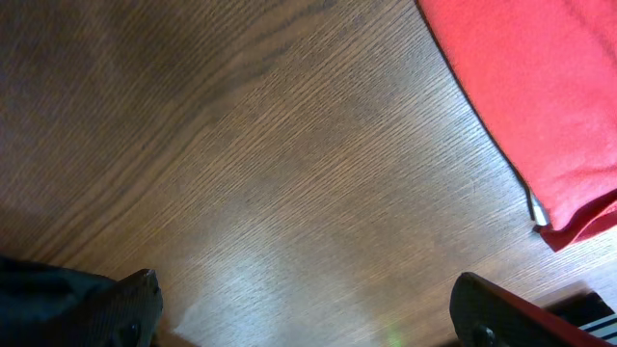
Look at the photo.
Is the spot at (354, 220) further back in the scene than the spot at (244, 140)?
Yes
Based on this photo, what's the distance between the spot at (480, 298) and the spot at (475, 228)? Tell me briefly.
The vector from the spot at (480, 298) to the spot at (475, 228) has a length of 17.4cm.
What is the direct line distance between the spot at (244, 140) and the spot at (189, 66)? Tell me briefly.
The estimated distance from the spot at (189, 66) to the spot at (244, 140) is 5.4cm.
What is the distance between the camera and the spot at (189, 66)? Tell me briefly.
From where the picture was taken, the spot at (189, 66) is about 17.9cm away.
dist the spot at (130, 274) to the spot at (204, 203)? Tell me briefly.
The direct distance between the spot at (130, 274) and the spot at (204, 203) works out to 10.8cm.
